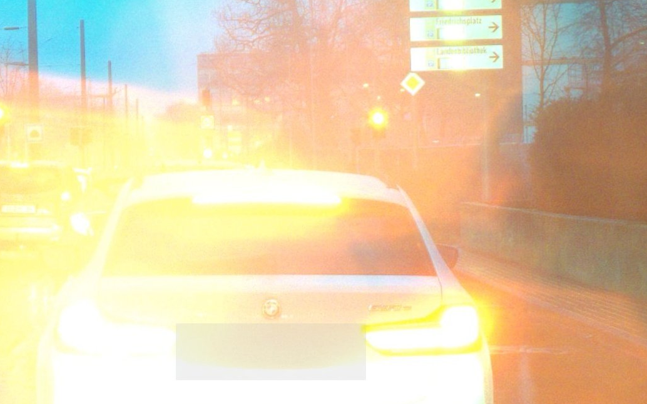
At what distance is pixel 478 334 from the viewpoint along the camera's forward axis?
7950 mm

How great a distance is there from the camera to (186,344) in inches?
309

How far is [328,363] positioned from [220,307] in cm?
45

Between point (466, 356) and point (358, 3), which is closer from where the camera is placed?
point (466, 356)

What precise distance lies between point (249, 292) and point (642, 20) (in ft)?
110

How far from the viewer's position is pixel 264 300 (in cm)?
786

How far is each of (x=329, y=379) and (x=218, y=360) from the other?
419mm

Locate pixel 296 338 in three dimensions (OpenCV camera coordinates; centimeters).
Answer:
(-10, 50, 787)

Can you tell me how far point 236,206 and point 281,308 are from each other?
493 mm

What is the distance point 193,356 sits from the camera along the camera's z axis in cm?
784

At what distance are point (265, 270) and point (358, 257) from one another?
348 millimetres

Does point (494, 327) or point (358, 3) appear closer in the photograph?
point (494, 327)

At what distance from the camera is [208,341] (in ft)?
25.7

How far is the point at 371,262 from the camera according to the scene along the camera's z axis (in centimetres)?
791

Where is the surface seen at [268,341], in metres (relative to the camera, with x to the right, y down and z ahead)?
(-0.20, 0.51, 7.88)

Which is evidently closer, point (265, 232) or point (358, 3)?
point (265, 232)

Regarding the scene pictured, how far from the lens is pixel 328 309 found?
7.86 meters

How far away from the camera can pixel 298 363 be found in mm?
7830

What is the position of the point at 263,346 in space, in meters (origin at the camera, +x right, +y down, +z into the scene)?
(-0.22, 0.53, 7.88)

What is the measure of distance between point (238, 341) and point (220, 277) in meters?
0.24

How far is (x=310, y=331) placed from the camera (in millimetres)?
7866
